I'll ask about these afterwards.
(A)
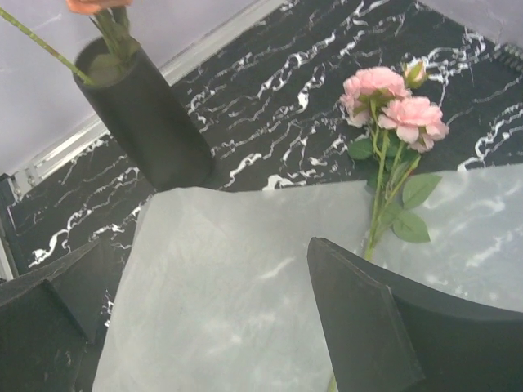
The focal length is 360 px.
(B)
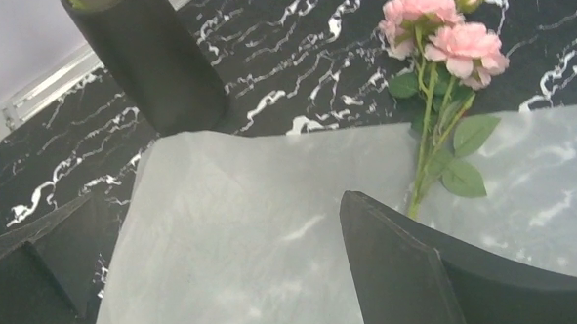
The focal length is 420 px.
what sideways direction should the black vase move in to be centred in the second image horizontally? Right
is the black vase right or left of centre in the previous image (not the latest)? Left
